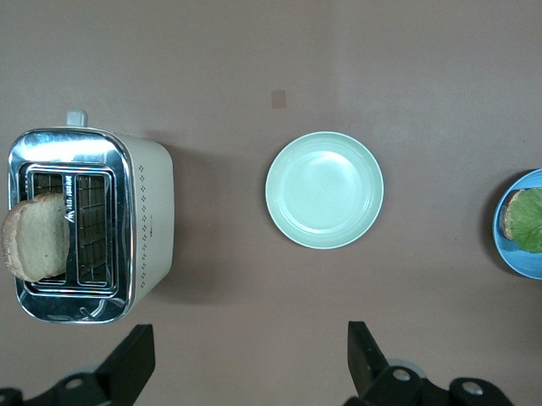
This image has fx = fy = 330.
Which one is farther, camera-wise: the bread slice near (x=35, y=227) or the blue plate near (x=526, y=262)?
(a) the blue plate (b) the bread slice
(a) the blue plate
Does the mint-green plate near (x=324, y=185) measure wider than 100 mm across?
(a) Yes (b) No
(a) Yes
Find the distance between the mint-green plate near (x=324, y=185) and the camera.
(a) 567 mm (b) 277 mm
(a) 567 mm
